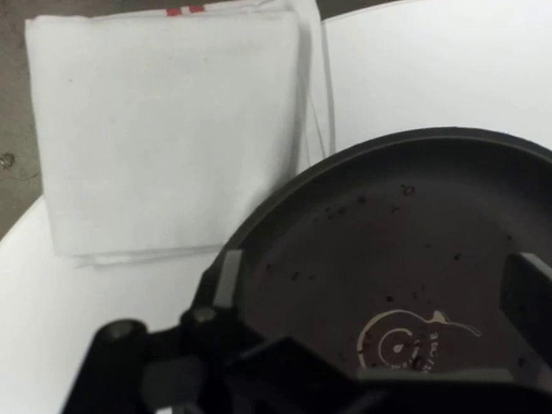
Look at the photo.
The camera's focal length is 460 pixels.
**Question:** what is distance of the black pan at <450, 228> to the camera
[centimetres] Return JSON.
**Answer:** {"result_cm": 31.7}

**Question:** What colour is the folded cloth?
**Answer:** The folded cloth is white with a little red at its top edge.

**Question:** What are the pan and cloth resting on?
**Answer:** a white, round-edged surface

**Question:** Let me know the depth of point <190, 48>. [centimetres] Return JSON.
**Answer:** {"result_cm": 27.8}

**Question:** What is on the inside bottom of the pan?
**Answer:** a swirl-like logo and small dark spots

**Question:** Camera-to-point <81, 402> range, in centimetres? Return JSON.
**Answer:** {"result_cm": 8.5}

